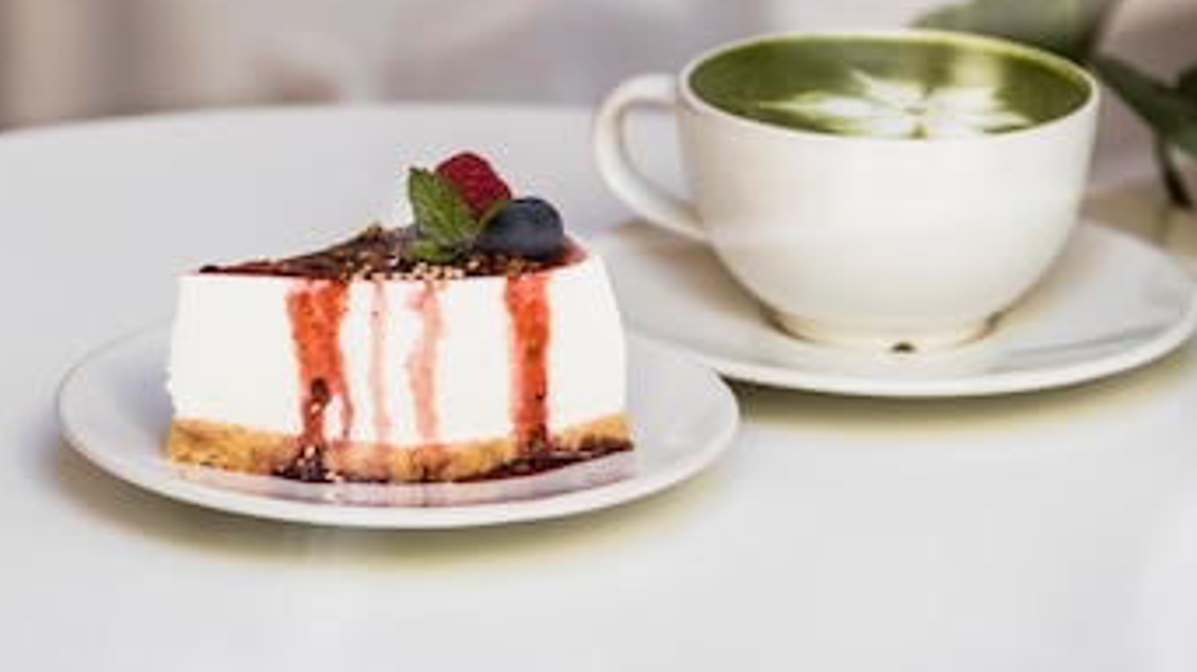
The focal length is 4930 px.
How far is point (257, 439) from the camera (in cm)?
121.4
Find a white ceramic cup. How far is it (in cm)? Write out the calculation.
Position in the image: (869, 176)
Endpoints: (596, 155), (1083, 190)
Apparent size = √((1083 - 596)² + (190 - 155)²) = 488 px
True size ≈ 12.9 cm
Depth = focal length × true size / apparent size = 4930 × 12.9 / 488 = 130.3 cm
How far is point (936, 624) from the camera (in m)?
1.17
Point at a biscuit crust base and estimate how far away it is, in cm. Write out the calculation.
Position in the image: (386, 456)
Endpoints: (166, 453), (628, 449)
Apparent size = √((628 - 166)² + (453 - 449)²) = 462 px
True size ≈ 11.4 cm
Depth = focal length × true size / apparent size = 4930 × 11.4 / 462 = 121.6 cm
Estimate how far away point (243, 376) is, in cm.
121.3
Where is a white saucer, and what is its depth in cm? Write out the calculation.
Position in the image: (652, 404)
Endpoints: (64, 432), (722, 453)
Apparent size = √((722 - 64)² + (453 - 432)²) = 658 px
True size ≈ 16.3 cm
Depth = focal length × true size / apparent size = 4930 × 16.3 / 658 = 122.1 cm
